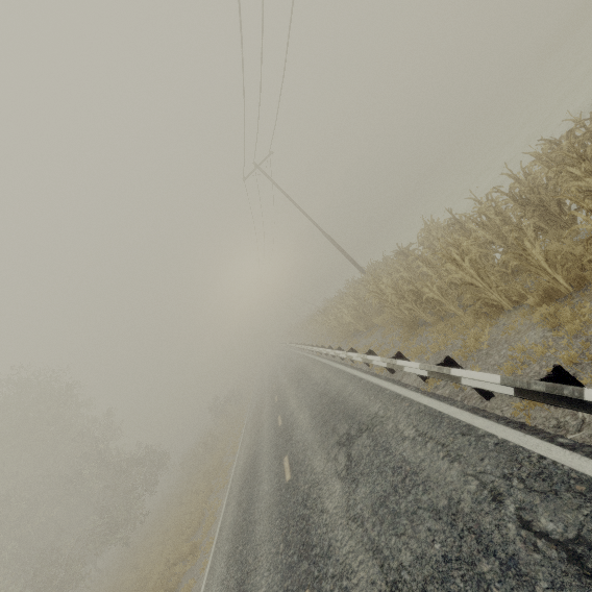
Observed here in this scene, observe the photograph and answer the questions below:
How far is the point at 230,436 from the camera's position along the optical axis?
95.0 ft

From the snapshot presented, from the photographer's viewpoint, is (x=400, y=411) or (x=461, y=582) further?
(x=400, y=411)

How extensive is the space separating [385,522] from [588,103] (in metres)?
18.9

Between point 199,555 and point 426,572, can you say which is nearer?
point 426,572

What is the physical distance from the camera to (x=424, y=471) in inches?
200

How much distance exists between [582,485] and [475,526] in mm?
1145

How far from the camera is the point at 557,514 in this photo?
3.21m

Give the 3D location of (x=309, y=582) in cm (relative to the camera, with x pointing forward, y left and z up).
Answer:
(526, -19, -445)

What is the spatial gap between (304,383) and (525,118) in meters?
28.8

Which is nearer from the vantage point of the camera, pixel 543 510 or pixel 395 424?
pixel 543 510

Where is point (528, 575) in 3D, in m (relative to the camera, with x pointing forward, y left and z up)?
(3.00, -2.01, -2.42)

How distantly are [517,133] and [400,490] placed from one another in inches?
1179

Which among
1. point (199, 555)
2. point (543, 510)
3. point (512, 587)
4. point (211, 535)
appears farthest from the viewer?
point (211, 535)

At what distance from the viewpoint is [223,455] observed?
79.3 feet

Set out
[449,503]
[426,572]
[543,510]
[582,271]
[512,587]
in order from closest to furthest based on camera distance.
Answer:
[512,587], [543,510], [426,572], [449,503], [582,271]

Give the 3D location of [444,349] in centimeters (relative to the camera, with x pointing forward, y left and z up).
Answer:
(795, -345, -125)

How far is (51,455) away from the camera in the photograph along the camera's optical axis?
94.9 feet

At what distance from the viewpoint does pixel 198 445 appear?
107ft

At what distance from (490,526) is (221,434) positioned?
1256 inches

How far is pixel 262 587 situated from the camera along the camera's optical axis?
6.29 meters

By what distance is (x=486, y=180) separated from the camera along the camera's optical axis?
2139cm

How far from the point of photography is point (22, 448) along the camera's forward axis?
25432 millimetres
